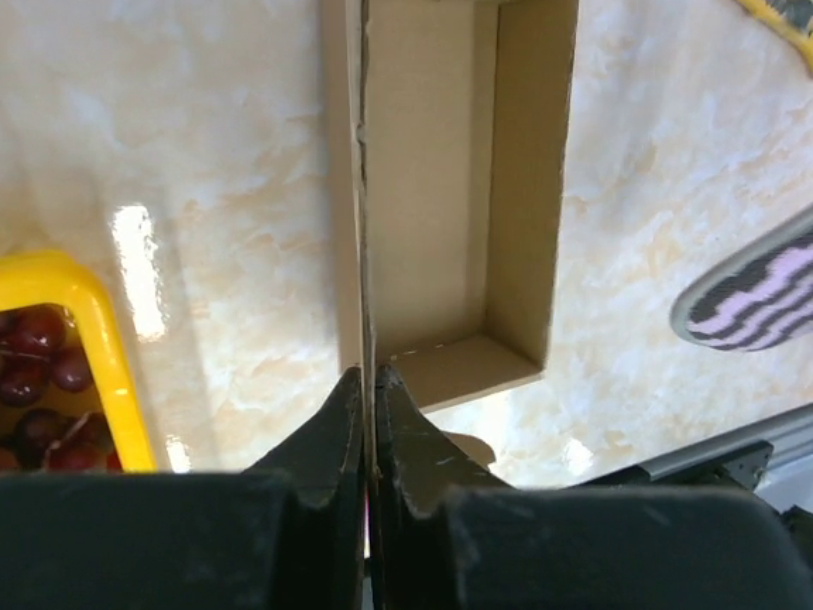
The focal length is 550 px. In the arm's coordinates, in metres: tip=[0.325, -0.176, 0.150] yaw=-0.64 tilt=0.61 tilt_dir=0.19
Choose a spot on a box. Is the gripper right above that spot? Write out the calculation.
Box: at (448, 62)
Spot straight below the gripper: (253, 241)
Gap right in the picture ~ 0.095 m
Gap up in the picture ~ 0.076 m
Picture right, in the arm's axes = (cos(yaw), sin(yaw)) = (cos(-0.64), sin(-0.64)) = (0.802, -0.597)
Picture up, in the arm's axes = (-sin(yaw), cos(yaw)) = (0.597, 0.802)
Move = gap right * picture right + gap up * picture up = 0.095 * (0.802, -0.597) + 0.076 * (0.597, 0.802) = (0.122, 0.004) m
New position = tip + move = (0.325, -0.176) + (0.122, 0.004) = (0.447, -0.172) m
Distance to move = sqrt(0.122**2 + 0.004**2) = 0.122 m
Lined up (within 0.02 m)? 0.122 >= 0.02, so no
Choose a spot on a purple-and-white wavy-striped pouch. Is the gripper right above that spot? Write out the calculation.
Purple-and-white wavy-striped pouch: at (751, 302)
Spot straight below the gripper: (253, 241)
Gap right in the picture ~ 0.193 m
Gap up in the picture ~ -0.022 m
Picture right, in the arm's axes = (cos(yaw), sin(yaw)) = (cos(-0.64), sin(-0.64)) = (0.802, -0.597)
Picture up, in the arm's axes = (-sin(yaw), cos(yaw)) = (0.597, 0.802)
Move = gap right * picture right + gap up * picture up = 0.193 * (0.802, -0.597) + (-0.022) * (0.597, 0.802) = (0.142, -0.133) m
New position = tip + move = (0.325, -0.176) + (0.142, -0.133) = (0.467, -0.309) m
Distance to move = sqrt(0.142**2 + (-0.133)**2) = 0.195 m
Lined up (within 0.02 m)? 0.195 >= 0.02, so no
